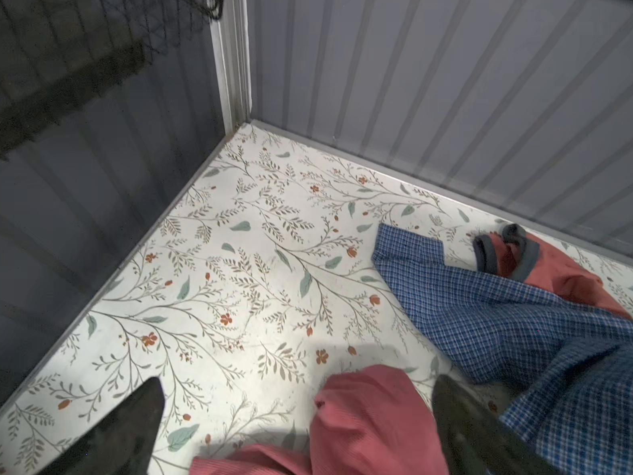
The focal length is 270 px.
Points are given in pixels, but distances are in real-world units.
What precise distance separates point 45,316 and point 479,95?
0.64 meters

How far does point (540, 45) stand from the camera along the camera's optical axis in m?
0.35

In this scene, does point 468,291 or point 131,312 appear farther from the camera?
point 468,291

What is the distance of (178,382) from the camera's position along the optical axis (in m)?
0.29

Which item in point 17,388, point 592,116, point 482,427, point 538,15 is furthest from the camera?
point 592,116

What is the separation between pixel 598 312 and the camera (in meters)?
0.34

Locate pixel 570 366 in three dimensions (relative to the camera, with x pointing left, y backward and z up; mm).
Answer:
(-233, -268, -111)

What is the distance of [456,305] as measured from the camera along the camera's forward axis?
39.0 cm

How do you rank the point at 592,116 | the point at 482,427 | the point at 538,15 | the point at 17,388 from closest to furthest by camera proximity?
the point at 482,427, the point at 17,388, the point at 538,15, the point at 592,116

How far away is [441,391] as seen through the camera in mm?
91

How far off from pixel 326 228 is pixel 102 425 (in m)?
0.38

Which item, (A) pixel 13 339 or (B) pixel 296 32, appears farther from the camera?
(B) pixel 296 32

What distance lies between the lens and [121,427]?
0.230ft

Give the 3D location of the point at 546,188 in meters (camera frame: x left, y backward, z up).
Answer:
(-0.387, -0.488, 0.078)

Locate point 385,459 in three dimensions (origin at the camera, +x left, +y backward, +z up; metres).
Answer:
(-0.052, -0.211, -0.159)

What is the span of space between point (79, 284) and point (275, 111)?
0.43m

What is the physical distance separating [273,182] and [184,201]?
148 mm

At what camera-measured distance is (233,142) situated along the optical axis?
0.50m

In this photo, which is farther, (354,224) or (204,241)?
(354,224)

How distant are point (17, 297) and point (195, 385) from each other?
8.18 inches

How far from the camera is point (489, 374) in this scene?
336 mm

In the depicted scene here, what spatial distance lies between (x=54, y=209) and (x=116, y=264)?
0.13 metres

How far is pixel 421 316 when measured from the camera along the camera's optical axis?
37.4cm
